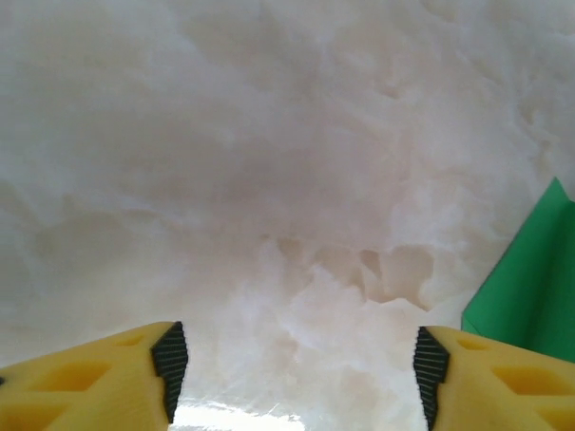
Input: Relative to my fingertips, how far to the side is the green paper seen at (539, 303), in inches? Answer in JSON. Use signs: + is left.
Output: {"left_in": -4.9}
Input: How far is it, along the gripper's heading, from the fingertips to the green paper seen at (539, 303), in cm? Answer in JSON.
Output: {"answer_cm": 8.3}
